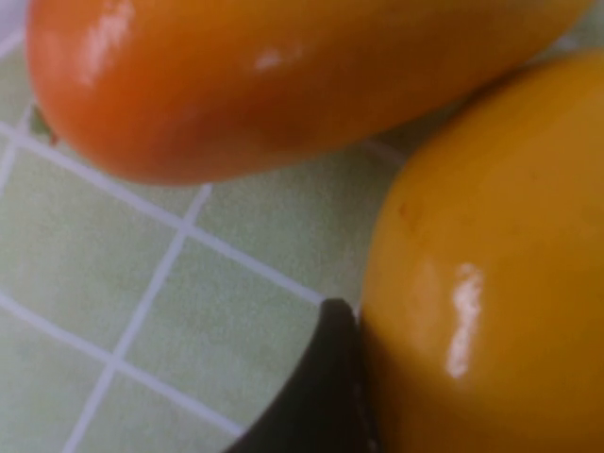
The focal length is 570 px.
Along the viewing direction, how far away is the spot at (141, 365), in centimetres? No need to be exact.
Depth: 16 cm.

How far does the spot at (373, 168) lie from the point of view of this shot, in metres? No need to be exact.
0.14 m.

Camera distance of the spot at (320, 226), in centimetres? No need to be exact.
Maybe 15 cm.

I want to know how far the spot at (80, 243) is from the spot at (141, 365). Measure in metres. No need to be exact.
roughly 0.04 m

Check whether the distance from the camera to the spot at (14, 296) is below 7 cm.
no

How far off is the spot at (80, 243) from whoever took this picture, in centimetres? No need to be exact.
16 cm or so.

